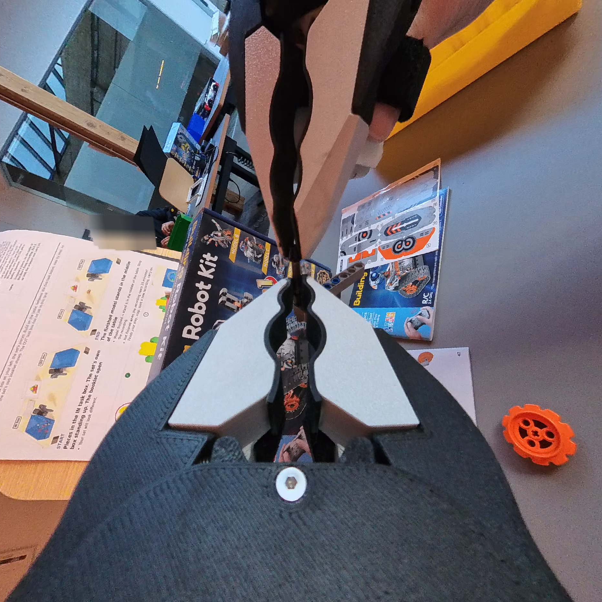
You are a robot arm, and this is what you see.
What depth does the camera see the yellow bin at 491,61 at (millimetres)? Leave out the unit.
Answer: 303
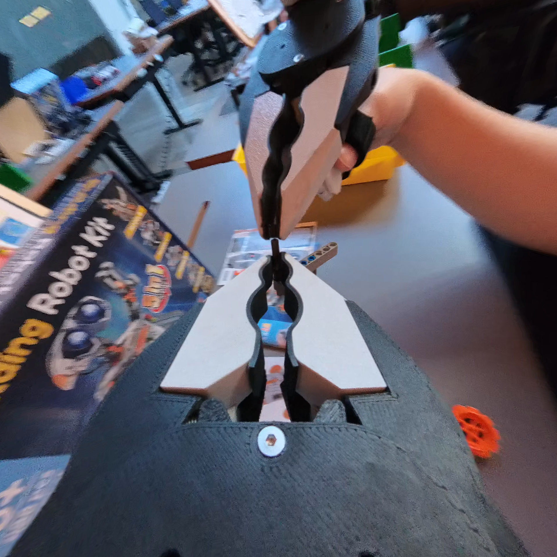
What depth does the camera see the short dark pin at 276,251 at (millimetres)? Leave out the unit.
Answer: 137
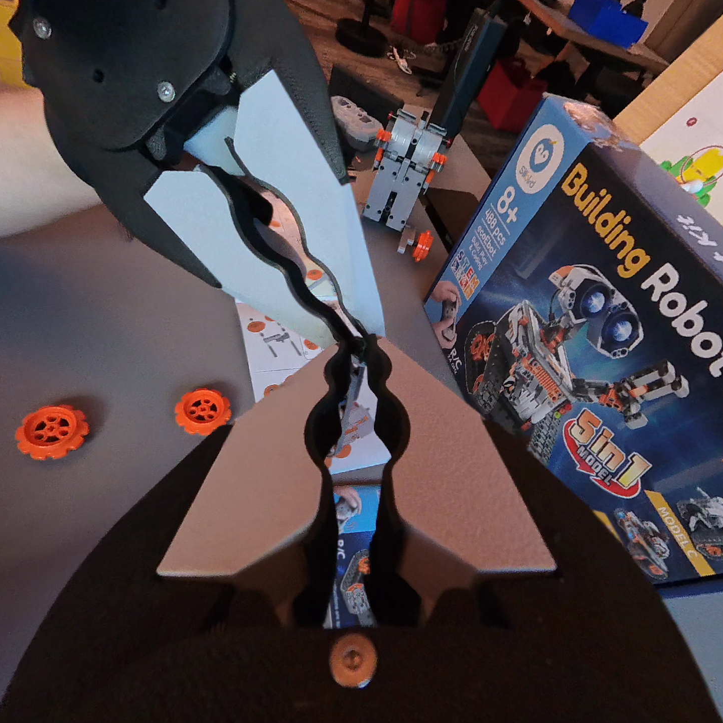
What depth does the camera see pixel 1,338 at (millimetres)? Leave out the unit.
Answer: 308
